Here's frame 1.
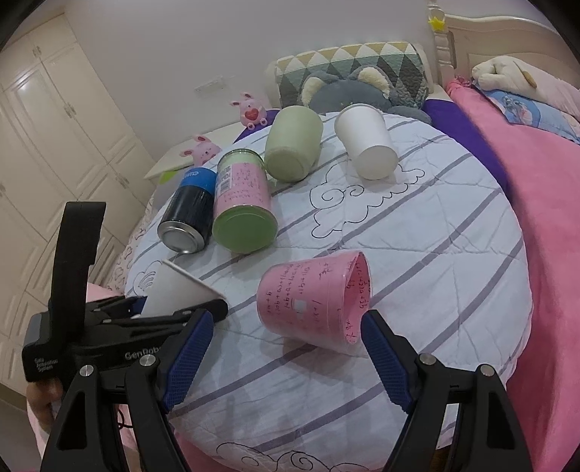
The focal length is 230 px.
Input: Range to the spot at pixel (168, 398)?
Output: 57 millimeters
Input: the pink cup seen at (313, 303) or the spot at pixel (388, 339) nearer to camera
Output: the spot at pixel (388, 339)
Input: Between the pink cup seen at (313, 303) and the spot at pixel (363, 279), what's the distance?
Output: 48 millimeters
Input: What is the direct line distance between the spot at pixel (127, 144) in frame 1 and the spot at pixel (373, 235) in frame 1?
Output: 2137 millimeters
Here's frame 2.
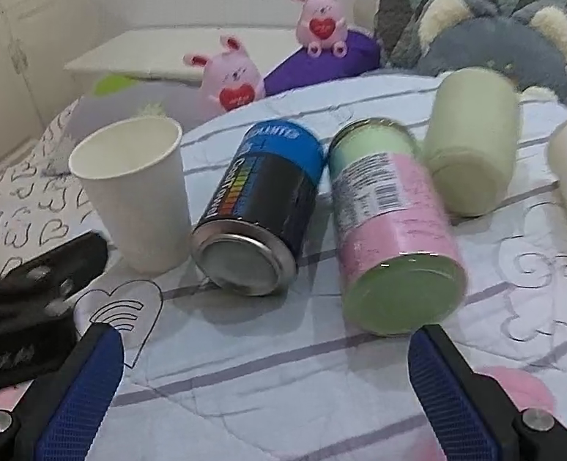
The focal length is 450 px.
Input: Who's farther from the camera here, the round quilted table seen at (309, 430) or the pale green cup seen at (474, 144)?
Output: the pale green cup
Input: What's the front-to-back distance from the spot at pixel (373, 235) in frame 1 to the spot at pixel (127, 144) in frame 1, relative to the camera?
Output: 1328 millimeters
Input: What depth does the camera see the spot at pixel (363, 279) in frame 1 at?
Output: 157 millimeters
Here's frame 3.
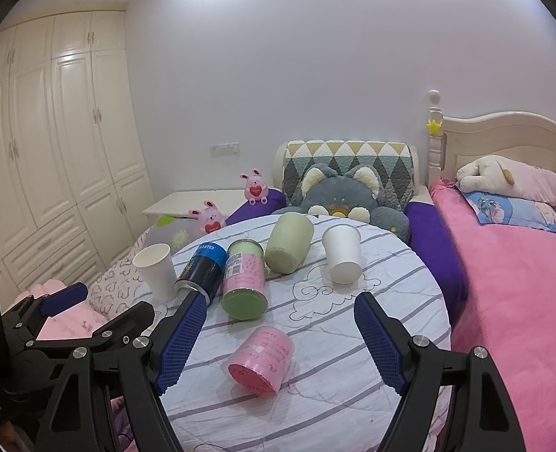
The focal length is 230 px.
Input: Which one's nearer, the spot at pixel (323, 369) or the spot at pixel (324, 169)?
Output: the spot at pixel (323, 369)
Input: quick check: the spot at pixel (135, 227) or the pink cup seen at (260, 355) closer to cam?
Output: the pink cup seen at (260, 355)
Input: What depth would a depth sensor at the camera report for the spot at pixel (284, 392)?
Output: 217 millimeters
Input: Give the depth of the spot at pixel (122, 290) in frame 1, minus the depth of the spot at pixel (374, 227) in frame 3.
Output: 501 millimeters
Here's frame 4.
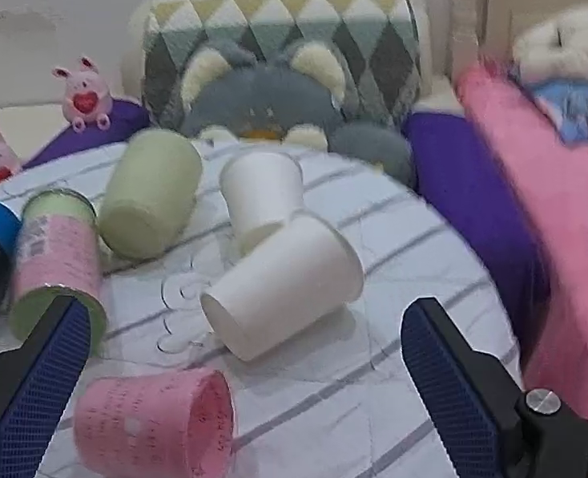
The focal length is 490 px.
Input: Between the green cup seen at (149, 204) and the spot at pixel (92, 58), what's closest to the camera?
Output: the green cup seen at (149, 204)
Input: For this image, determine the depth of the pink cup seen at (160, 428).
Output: 203 millimeters
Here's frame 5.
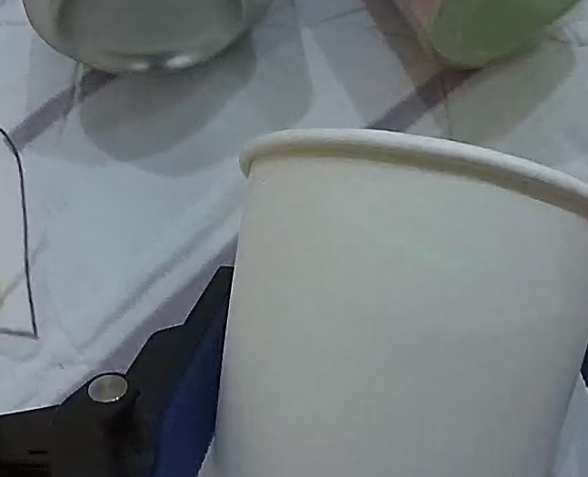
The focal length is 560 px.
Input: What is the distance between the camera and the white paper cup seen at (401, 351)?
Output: 76 millimeters
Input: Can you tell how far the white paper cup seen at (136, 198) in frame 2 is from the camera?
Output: 252 millimeters
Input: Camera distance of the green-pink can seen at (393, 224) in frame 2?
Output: 225 millimeters
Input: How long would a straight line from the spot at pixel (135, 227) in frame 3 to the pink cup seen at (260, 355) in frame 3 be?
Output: 2091 millimeters
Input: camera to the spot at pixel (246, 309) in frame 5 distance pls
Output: 91 millimeters
